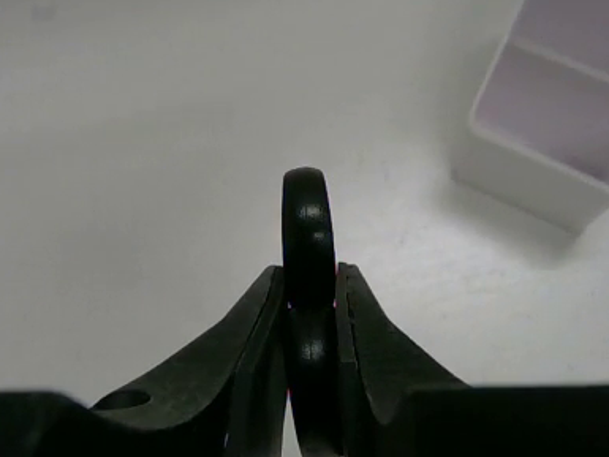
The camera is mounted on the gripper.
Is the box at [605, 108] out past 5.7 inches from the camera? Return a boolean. True
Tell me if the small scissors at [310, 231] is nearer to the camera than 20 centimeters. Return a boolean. True
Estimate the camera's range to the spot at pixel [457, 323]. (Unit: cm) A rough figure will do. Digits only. 37
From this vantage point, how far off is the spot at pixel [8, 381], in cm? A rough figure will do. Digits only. 37
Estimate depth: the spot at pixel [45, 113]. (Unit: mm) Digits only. 425
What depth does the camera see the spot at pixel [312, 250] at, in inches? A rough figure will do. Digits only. 5
